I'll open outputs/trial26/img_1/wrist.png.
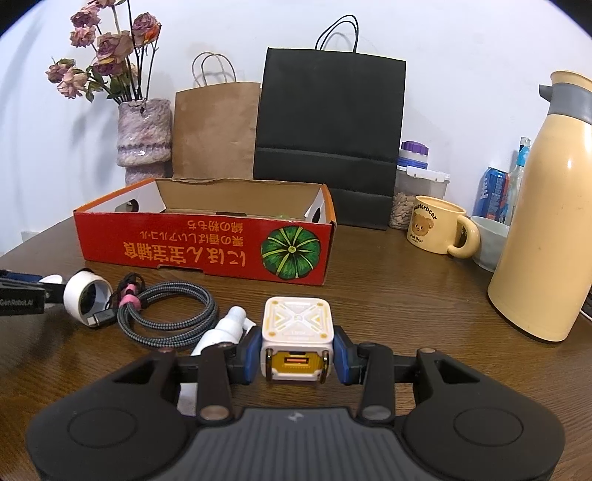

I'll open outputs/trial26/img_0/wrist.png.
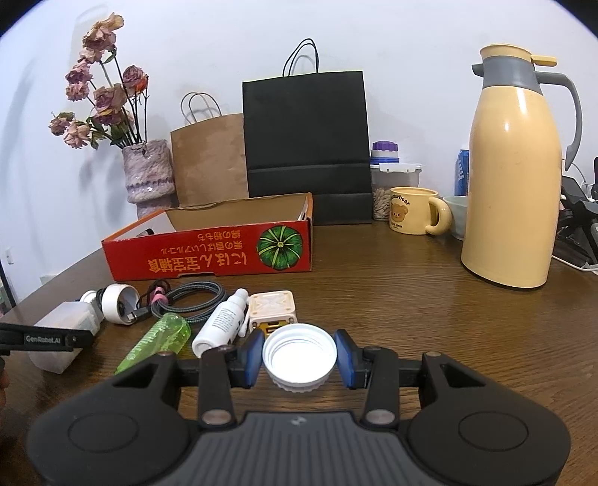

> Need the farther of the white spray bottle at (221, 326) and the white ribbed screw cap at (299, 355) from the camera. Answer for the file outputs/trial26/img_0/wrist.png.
The white spray bottle, by depth.
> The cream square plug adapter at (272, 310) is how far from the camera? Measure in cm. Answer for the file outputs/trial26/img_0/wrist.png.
22.9 cm or so.
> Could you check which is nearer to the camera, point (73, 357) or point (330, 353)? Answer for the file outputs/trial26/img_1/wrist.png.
Point (330, 353) is the nearer one.
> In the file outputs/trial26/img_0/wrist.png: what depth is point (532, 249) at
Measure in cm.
About 24.8 cm from the camera.
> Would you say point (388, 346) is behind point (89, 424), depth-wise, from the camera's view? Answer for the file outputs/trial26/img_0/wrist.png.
Yes
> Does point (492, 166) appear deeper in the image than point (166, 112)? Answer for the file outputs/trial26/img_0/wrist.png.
No
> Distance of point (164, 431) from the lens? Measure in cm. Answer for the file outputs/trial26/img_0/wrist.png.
Its depth is about 4.7 cm.
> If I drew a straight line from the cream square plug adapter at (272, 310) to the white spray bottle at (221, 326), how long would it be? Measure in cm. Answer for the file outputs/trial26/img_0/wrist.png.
My estimate is 4.5 cm.
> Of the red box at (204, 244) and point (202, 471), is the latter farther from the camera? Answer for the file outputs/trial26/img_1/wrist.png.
No
